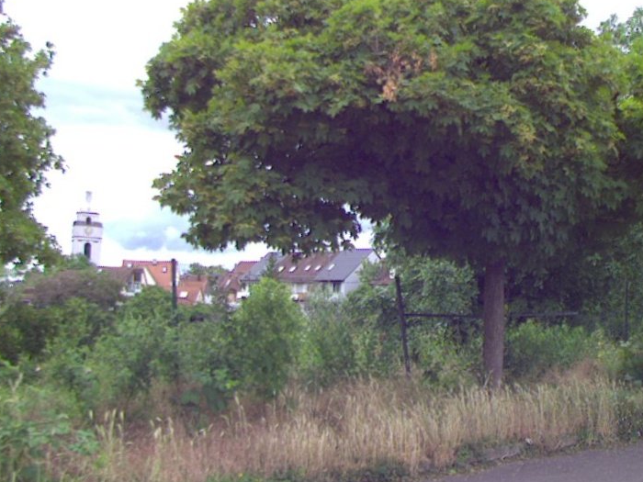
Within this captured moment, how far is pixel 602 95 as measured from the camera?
23.9 ft

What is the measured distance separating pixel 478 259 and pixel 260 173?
13.4 feet

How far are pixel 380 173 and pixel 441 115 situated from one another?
3.45 ft

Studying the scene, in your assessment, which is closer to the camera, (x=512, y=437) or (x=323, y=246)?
(x=323, y=246)

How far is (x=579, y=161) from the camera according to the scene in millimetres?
8223

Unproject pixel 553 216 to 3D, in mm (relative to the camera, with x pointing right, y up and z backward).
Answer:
(2076, 212, -8098)

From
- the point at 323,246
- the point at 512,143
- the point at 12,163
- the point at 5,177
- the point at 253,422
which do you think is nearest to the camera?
the point at 512,143

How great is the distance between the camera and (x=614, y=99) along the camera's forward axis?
7591mm

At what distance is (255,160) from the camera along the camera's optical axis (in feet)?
22.3

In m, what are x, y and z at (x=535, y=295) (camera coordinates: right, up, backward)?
(5.31, -1.29, -22.30)

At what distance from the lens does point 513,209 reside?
795cm

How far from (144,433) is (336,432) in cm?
162

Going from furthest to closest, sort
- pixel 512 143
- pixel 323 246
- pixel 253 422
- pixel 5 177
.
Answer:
pixel 5 177
pixel 253 422
pixel 323 246
pixel 512 143

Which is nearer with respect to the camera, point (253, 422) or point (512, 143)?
point (512, 143)

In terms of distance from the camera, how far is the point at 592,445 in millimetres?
8600

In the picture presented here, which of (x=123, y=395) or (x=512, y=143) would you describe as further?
(x=123, y=395)

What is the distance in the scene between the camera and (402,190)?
769 cm

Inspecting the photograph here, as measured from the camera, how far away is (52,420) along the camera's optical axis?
5.52 metres

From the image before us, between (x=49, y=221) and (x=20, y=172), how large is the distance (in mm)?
909

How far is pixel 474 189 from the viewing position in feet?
25.3

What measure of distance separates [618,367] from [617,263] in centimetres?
986

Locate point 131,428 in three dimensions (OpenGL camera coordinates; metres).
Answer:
(-1.42, -1.35, -6.83)

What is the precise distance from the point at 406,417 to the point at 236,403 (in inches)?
56.3
